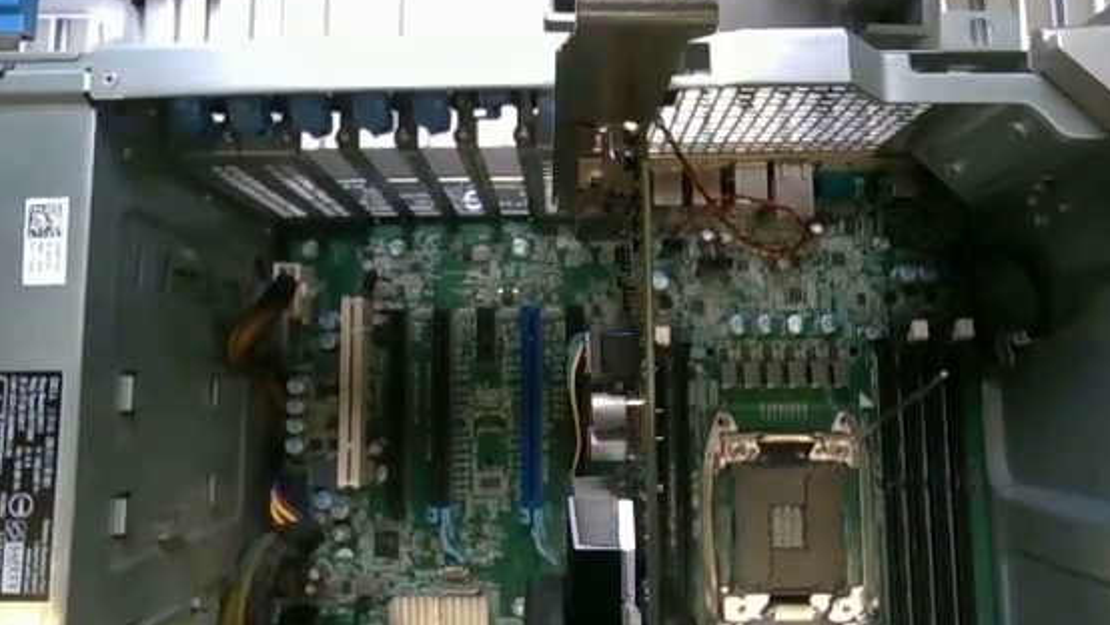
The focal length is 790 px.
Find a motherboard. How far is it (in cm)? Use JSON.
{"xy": [826, 541], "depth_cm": 35.5}
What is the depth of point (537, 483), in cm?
36.0
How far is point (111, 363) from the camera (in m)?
0.243
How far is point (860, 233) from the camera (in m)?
0.373
